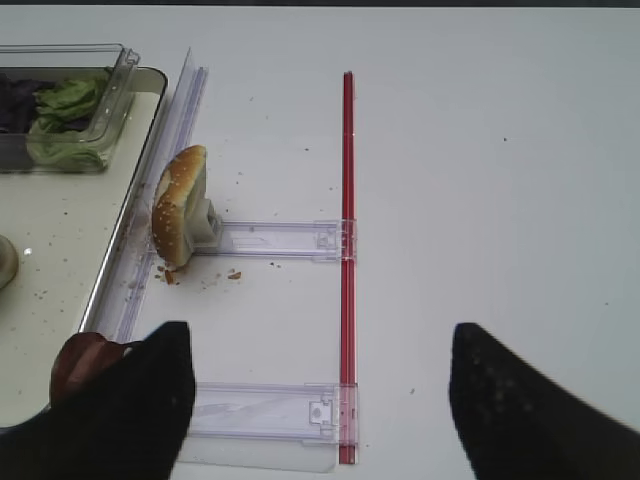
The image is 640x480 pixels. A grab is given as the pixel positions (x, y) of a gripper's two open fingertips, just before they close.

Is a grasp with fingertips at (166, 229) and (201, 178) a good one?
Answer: No

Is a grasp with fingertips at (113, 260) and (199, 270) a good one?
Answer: No

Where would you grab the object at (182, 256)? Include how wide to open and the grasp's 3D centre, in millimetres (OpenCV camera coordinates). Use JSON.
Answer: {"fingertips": [[151, 199], [219, 206]], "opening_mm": 53, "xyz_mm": [-103, -17, 367]}

